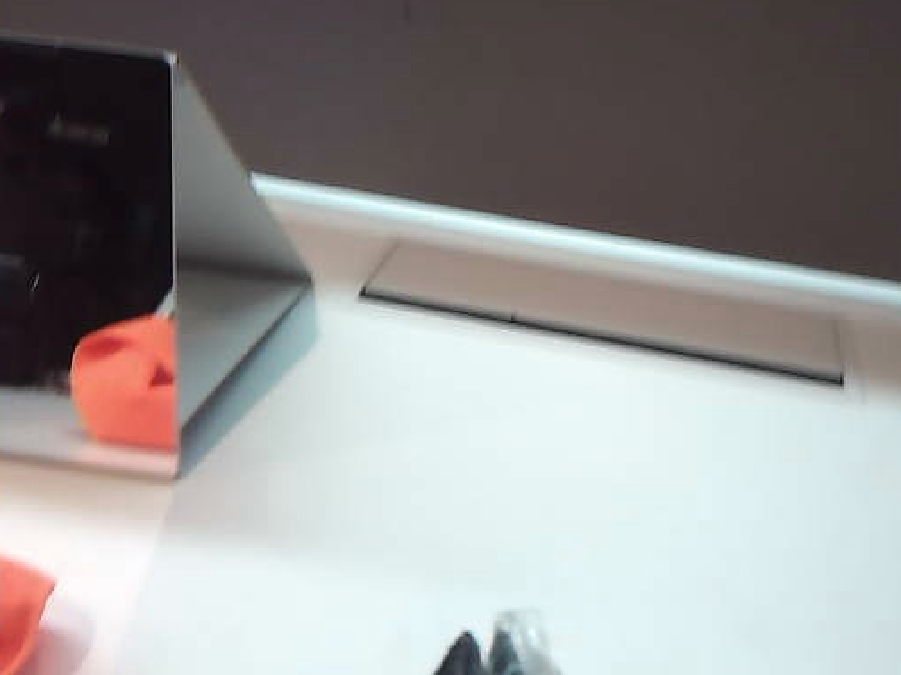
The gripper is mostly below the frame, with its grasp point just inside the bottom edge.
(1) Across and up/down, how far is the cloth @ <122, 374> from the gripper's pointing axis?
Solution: Left: 23.3 cm, then down: 16.6 cm.
